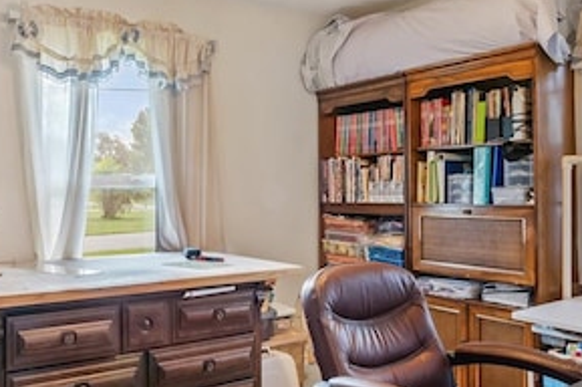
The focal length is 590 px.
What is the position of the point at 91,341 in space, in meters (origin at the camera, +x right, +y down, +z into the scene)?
(-0.78, 0.57, 2.24)

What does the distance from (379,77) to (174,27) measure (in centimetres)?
128

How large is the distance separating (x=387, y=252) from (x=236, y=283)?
1336 millimetres

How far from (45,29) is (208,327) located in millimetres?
1687

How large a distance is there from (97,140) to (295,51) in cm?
154

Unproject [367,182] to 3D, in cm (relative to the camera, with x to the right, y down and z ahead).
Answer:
(46, -8, 389)

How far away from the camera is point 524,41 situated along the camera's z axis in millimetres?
2997

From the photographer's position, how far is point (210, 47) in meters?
3.45

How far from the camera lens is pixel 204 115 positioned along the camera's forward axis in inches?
134

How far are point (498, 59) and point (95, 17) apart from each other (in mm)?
2079

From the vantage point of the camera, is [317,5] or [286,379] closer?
[286,379]

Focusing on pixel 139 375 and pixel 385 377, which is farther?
pixel 139 375

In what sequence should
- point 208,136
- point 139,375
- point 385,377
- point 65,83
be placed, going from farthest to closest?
point 208,136 > point 65,83 > point 139,375 > point 385,377

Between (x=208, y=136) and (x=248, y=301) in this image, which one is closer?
(x=248, y=301)

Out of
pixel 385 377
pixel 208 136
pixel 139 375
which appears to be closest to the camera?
pixel 385 377

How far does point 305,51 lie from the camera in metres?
4.03

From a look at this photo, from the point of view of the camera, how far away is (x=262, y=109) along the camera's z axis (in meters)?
3.82

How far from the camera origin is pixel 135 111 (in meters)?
3.28

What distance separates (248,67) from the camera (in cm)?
374

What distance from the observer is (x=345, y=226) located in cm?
401

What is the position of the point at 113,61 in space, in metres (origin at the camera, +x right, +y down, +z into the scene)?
(-0.97, -0.72, 3.05)

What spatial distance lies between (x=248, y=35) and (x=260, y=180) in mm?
934

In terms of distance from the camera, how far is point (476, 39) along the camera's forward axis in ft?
10.3
